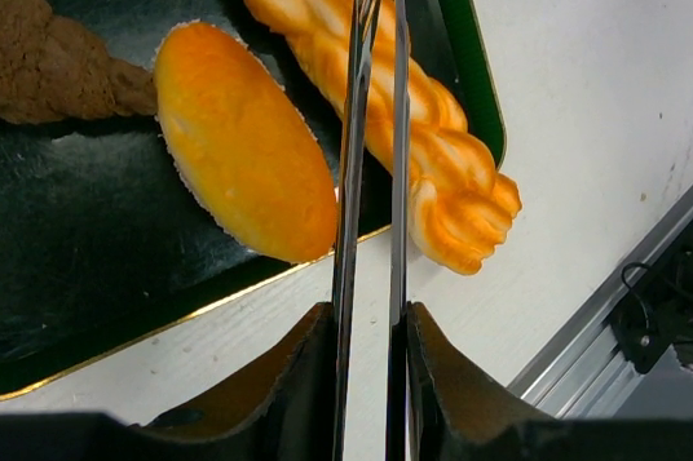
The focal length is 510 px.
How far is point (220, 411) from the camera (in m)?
0.076
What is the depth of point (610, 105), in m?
0.411
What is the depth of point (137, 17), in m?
0.237
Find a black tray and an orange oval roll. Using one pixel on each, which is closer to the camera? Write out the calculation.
Black tray: pixel (104, 253), depth ≈ 23.7 cm
Orange oval roll: pixel (245, 150), depth ≈ 21.4 cm
Compare the depths: 21.4 < 23.7
Closer: orange oval roll
